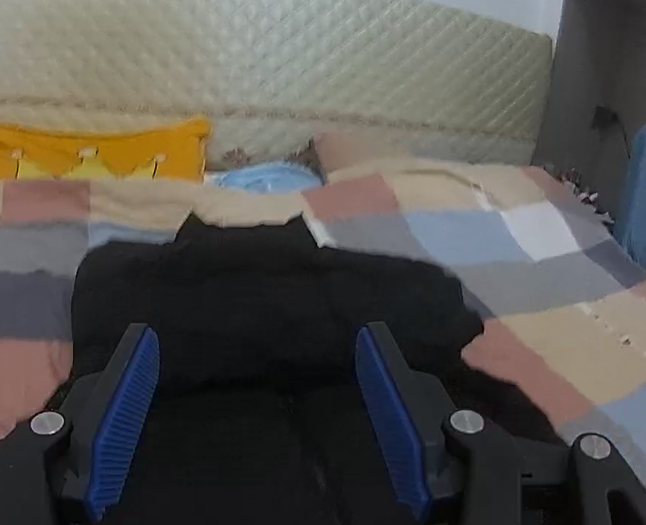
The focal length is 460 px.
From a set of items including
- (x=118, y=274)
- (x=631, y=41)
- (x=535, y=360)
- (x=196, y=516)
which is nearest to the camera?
(x=196, y=516)

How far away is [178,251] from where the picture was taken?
0.510m

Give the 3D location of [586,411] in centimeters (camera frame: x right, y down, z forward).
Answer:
(38.9, 22.3, 56.3)

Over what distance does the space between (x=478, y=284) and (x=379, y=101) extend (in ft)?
2.001

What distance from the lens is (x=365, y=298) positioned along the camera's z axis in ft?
1.728

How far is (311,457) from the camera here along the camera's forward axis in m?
0.410

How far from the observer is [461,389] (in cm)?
53.0

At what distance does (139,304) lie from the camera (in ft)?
1.503

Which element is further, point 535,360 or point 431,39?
point 431,39

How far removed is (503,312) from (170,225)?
61.4 centimetres

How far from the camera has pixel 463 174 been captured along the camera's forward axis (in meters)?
1.066

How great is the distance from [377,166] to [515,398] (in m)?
0.675

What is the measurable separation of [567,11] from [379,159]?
908mm

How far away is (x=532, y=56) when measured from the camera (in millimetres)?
1227

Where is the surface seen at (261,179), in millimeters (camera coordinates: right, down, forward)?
(-143, -194, 1050)

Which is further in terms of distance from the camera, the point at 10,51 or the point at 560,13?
the point at 560,13

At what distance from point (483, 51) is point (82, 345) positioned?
1.259 metres

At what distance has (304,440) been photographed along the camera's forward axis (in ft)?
1.403

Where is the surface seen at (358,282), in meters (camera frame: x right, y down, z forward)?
(0.042, 0.024, 0.541)

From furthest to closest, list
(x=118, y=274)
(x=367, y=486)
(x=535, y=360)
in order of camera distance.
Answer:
(x=535, y=360), (x=118, y=274), (x=367, y=486)

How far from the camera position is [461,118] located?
1.263 meters

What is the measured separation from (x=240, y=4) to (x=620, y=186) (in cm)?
144.5
